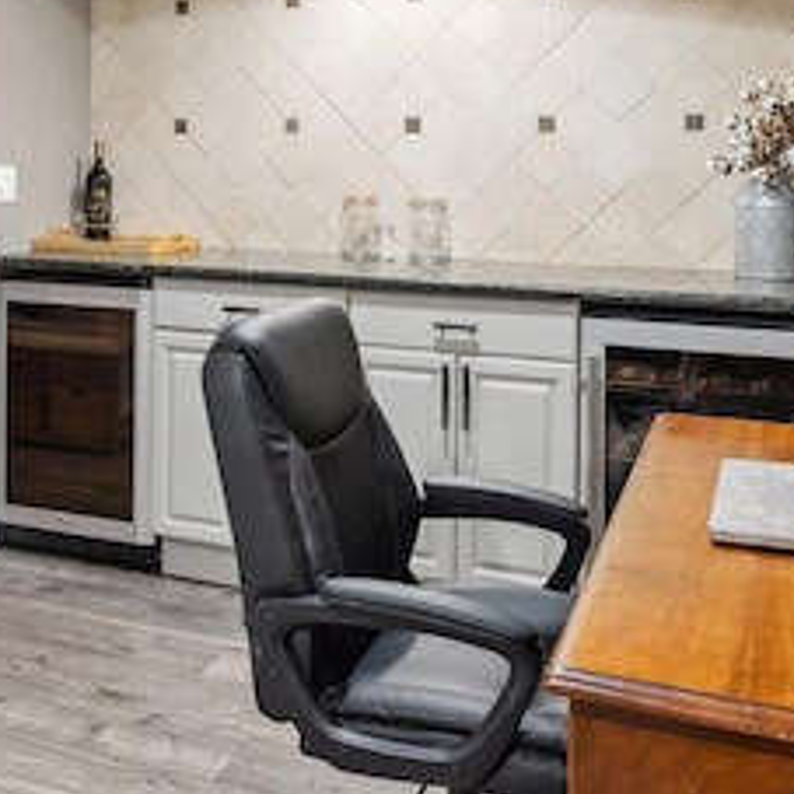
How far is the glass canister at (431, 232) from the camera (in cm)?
386.5
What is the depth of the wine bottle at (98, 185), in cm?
427.7
